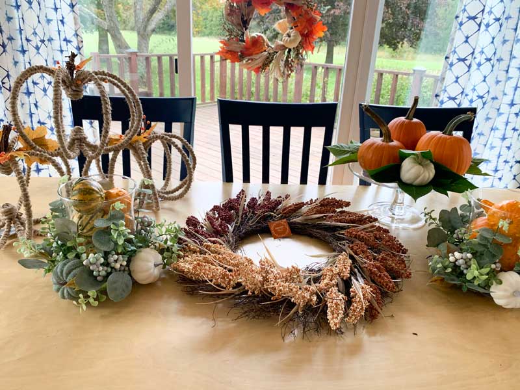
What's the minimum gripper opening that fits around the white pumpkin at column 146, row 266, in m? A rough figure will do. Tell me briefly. About 0.07m.
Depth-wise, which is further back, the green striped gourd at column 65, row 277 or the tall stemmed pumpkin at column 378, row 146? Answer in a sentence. The tall stemmed pumpkin, it's more distant.
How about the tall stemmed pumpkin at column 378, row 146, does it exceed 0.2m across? No.
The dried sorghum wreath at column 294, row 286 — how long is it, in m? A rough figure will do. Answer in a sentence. It measures roughly 0.48m.
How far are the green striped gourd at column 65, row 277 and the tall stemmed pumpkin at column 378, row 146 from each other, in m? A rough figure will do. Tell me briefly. ~0.78m
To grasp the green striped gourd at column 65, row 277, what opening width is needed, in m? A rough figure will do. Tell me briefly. 0.08m wide.
